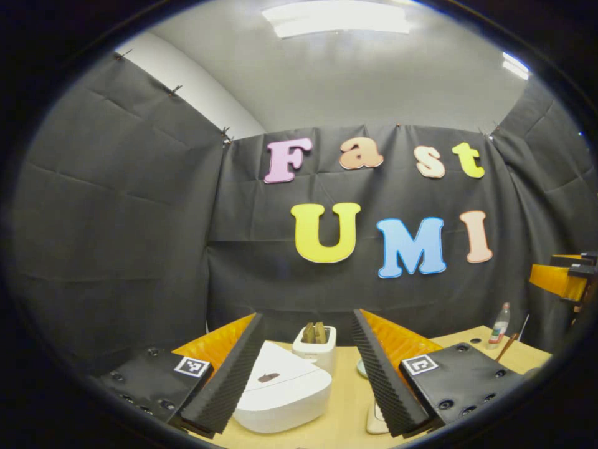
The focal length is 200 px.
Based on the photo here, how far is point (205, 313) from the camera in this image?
991 mm

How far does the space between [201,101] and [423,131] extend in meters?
2.098

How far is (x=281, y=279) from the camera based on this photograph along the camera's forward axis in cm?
94.7

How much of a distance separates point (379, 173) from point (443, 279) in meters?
0.695

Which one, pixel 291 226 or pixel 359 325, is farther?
pixel 291 226

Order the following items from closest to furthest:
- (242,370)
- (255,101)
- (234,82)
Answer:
(242,370), (234,82), (255,101)

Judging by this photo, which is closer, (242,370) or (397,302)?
(242,370)

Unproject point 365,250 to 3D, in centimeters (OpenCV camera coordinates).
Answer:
(30.8, 13.6, 88.0)

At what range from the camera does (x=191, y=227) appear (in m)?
1.035

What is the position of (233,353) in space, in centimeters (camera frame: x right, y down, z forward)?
(-3.7, 8.1, 8.4)

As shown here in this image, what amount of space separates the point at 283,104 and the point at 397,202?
238.2 cm

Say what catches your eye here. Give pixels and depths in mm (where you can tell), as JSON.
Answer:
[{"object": "white chopstick holder", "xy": [315, 348], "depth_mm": 510}, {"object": "white rice cooker", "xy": [280, 390]}]

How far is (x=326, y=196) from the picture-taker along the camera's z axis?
1019 mm

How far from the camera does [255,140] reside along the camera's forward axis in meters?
1.339

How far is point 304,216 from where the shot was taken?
3.312 ft

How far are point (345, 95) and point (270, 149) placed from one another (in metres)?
1.663

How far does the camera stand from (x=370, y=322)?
0.392 ft

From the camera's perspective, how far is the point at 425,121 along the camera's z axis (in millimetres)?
1936
